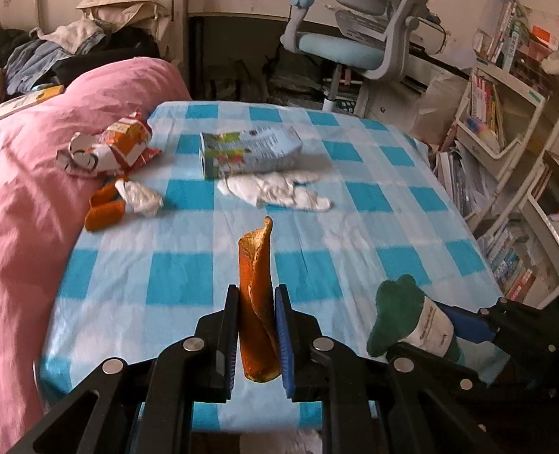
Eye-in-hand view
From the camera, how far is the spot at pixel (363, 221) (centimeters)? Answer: It's 29.8 cm away.
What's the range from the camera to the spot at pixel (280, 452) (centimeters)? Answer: 24.1 cm, roughly.
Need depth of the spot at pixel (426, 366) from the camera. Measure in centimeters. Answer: The spot at pixel (426, 366) sits about 6.9 cm away.
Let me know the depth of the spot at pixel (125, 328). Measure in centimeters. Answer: Somewhere near 16.7 cm.
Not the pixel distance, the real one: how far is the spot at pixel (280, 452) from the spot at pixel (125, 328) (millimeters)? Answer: Around 249 mm, point to point.
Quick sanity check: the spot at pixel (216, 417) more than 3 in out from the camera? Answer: Yep
